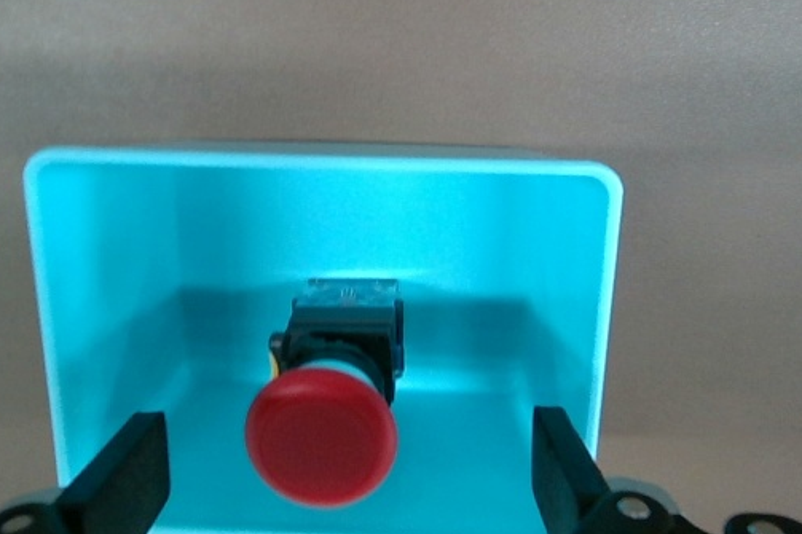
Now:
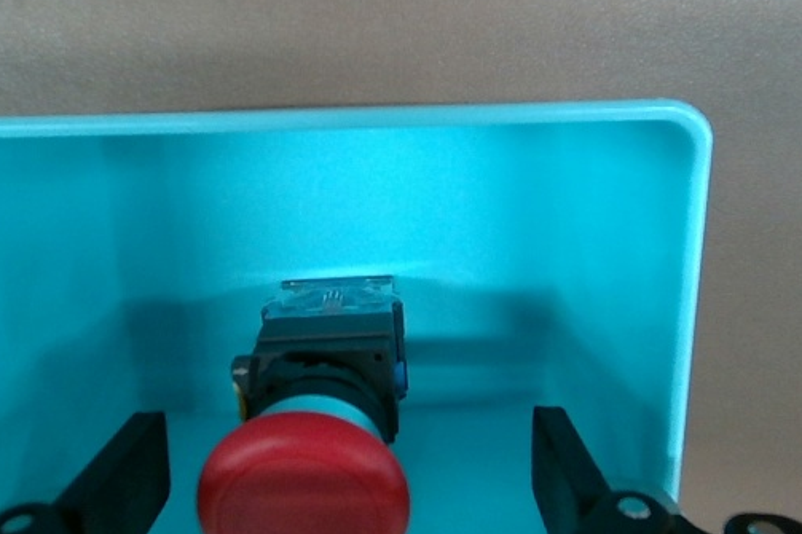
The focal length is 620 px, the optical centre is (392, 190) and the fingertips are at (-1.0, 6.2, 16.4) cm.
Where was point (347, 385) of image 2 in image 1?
[357, 356]
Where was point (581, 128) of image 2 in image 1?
[535, 178]
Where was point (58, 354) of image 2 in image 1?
[136, 323]
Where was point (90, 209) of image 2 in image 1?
[162, 216]
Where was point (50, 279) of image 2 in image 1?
[134, 266]
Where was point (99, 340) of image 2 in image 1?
[164, 315]
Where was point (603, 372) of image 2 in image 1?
[554, 363]
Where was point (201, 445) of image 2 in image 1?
[241, 398]
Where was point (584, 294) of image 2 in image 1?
[545, 305]
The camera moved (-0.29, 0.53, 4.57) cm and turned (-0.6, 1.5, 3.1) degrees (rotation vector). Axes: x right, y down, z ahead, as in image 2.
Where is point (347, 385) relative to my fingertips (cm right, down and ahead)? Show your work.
Same point in image 1: (357, 356)
Lens distortion: small
With the camera's turn undone = (357, 356) rotated by (0.6, -1.5, -3.1) degrees = (350, 351)
Disparity in y = 351 - 385 = -34 px
Pixels from centre = 351 - 190 = 161 px
Depth = (focal length * move down - pixels from centre * move ahead) / disparity = (620 * 0.53 - 161 * 4.57) / (-34) = (328.6 - 735.77) / (-34) = -407.17 / (-34) = 12.0 cm
Right of the camera = (x - centre x) * depth / focal length = (347 - 392) * 12.0 / 620 = -0.9 cm
Down from the camera = (y - centre y) * depth / focal length = (385 - 190) * 12.0 / 620 = 3.8 cm
Offset = (right, down, depth) - fingertips = (-0.9, 3.8, 12.0) - (-1.0, 6.2, 16.4) = (0.1, -2.4, -4.4) cm
Between the fingers? no
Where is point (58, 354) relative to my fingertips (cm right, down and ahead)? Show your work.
Same point in image 1: (136, 323)
Lens distortion: small
With the camera's turn undone = (136, 323) rotated by (0.6, -1.5, -3.1) degrees = (125, 332)
Disparity in x = 125 - 58 = 67 px
Pixels from centre = 125 - 392 = -267 px
Depth = (focal length * move right - pixels from centre * move ahead) / disparity = (620 * (-0.29) - (-267) * 4.57) / 67 = (-179.8 - (-1220.19)) / 67 = 1040.39 / 67 = 15.5 cm
Right of the camera = (x - centre x) * depth / focal length = (58 - 392) * 15.5 / 620 = -8.3 cm
Down from the camera = (y - centre y) * depth / focal length = (354 - 190) * 15.5 / 620 = 4.1 cm
Offset = (right, down, depth) - fingertips = (-8.3, 4.1, 15.5) - (-1.0, 6.2, 16.4) = (-7.3, -2.1, -0.9) cm
Between the fingers? no
